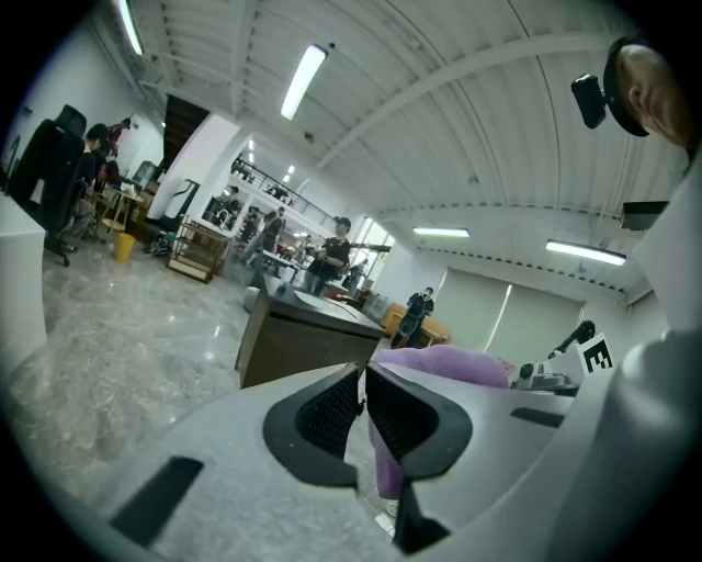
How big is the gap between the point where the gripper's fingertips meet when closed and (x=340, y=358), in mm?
969

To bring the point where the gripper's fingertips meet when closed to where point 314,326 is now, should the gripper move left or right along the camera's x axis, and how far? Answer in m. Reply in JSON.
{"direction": "left", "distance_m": 0.228}

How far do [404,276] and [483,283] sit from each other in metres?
2.407

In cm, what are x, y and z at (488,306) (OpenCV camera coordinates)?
(313.1, 56.9, 335.3)

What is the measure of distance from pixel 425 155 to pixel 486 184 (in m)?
0.918

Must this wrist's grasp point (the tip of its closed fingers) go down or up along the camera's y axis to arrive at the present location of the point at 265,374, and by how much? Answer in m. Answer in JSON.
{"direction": "down", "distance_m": 0.413}

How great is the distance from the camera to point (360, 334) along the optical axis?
40.69 inches

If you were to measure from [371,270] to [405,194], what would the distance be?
302.1 cm

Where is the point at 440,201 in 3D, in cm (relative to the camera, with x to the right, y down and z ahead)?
(146.4, -144.3, 259.0)

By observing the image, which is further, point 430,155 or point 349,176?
point 349,176

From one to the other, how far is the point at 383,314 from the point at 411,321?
6.525ft

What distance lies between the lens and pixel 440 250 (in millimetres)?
4605

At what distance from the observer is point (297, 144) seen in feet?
8.391

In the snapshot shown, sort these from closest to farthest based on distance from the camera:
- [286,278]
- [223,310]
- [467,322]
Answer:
[286,278], [223,310], [467,322]

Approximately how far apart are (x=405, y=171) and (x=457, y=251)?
2773mm

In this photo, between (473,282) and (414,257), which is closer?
(473,282)

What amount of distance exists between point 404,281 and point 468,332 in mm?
2482

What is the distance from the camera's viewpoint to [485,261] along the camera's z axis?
355.8 centimetres

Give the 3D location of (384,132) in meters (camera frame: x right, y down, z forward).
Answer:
(0.353, -1.977, 1.723)

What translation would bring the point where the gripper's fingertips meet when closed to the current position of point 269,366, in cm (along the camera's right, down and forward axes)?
(-44.6, 36.0, 61.0)

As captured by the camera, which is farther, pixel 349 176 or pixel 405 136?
pixel 349 176

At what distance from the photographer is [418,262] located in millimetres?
5137

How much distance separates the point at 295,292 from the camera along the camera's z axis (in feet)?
3.222

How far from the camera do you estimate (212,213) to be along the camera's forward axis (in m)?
2.535

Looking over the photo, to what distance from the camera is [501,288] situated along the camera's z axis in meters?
3.230

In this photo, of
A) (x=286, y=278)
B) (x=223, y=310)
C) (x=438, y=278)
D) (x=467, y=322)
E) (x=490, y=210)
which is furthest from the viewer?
(x=438, y=278)

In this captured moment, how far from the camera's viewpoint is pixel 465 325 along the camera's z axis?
3637mm
